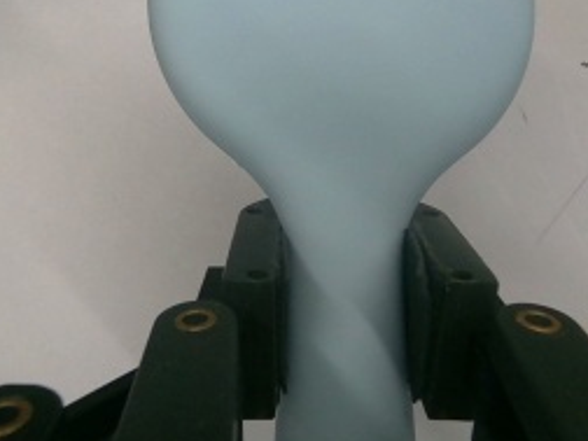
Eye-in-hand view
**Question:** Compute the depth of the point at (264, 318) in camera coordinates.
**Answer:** 7.2 centimeters

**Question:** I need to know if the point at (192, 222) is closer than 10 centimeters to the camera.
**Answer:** no

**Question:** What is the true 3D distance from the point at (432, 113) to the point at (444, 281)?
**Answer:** 2.5 centimeters

